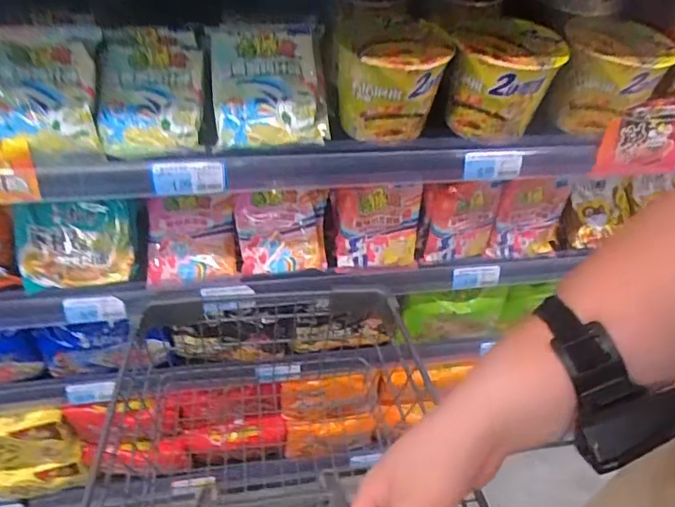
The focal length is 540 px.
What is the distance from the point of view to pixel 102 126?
61.4 cm

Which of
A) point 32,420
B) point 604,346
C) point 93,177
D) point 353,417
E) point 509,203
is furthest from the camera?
point 353,417

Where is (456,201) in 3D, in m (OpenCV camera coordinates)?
(0.170, -0.074, 0.778)

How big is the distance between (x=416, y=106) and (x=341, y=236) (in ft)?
0.77

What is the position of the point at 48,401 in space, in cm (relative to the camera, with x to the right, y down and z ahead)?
(-48.7, 25.0, 91.1)

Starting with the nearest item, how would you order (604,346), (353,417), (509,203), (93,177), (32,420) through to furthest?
(604,346), (93,177), (509,203), (32,420), (353,417)

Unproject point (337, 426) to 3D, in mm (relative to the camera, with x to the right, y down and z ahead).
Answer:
(-1, 359, 1129)

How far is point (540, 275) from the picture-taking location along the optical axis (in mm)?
893

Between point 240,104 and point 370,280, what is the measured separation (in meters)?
0.34

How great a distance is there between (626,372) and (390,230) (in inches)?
18.14

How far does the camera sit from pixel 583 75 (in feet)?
2.15

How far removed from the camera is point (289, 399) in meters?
1.02

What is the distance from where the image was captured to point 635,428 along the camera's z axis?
344mm

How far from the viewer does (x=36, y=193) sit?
2.001 ft

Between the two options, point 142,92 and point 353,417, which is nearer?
point 142,92

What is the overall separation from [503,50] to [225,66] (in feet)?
1.07

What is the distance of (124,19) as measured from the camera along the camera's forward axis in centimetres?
69.7

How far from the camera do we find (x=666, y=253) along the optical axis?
0.35 meters

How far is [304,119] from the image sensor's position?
64.4 cm

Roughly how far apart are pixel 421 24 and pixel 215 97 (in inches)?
10.02

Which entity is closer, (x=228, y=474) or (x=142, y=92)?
(x=142, y=92)

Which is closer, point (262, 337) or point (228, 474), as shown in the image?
point (262, 337)

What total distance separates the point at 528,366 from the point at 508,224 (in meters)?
0.49
